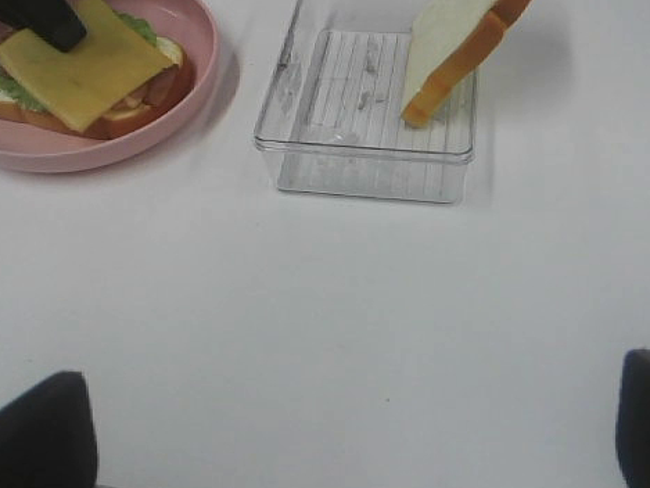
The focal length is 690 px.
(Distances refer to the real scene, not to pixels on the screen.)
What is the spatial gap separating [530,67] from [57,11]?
329 mm

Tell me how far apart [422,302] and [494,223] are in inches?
2.87

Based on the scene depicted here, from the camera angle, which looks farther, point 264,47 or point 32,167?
point 264,47

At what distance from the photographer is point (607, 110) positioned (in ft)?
1.55

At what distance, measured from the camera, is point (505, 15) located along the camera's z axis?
397 mm

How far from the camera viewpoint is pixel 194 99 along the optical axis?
475 millimetres

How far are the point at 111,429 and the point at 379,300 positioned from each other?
15.6 centimetres

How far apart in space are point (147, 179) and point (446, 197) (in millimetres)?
198

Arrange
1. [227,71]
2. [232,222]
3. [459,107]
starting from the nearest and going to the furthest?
[232,222] < [459,107] < [227,71]

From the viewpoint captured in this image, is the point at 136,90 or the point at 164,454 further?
the point at 136,90

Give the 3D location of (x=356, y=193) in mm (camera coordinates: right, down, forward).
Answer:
(20, -32, 438)

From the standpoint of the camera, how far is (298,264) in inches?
16.29

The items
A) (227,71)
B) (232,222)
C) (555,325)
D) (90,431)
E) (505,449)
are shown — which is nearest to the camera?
(90,431)

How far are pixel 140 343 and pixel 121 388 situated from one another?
2.8 cm

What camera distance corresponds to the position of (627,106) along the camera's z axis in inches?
18.61

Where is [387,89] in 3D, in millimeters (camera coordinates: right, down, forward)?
(46, -113, 502)

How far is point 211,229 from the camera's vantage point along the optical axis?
0.43 meters

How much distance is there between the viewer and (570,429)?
341 millimetres

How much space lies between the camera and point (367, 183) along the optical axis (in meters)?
0.43

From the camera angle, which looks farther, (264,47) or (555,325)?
(264,47)

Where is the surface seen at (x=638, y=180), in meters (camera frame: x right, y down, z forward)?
(0.197, -0.040, 0.431)

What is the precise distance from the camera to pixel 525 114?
0.48 m

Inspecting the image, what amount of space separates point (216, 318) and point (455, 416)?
0.467 ft
